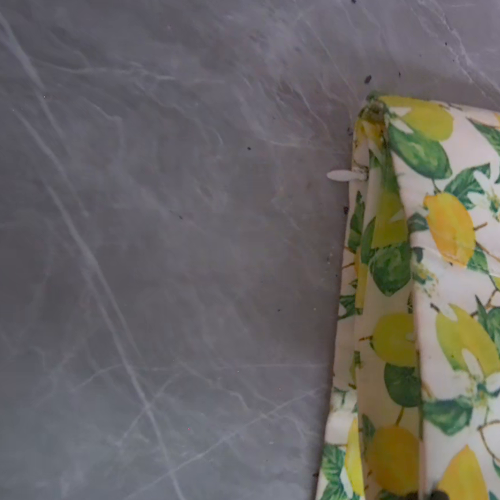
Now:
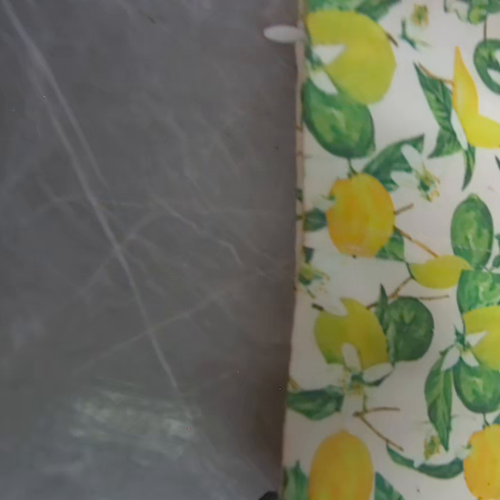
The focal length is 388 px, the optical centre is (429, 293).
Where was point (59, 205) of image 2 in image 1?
[102, 374]
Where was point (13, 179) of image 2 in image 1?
[67, 357]
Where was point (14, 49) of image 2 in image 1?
[72, 253]
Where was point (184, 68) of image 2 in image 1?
[205, 253]
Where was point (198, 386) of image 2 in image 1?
out of view
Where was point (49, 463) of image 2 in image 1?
out of view
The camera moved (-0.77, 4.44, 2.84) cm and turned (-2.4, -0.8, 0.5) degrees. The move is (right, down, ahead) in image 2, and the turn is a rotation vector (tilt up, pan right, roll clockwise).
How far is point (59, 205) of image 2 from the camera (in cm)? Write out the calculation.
Match in image 1: (102, 374)
Lens distortion: small, but non-square pixels can throw off triangulation
Depth by eye ≈ 10.7 cm
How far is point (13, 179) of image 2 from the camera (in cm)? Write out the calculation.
Match in image 1: (67, 357)
Lens distortion: small, but non-square pixels can throw off triangulation
Depth by eye ≈ 10.4 cm
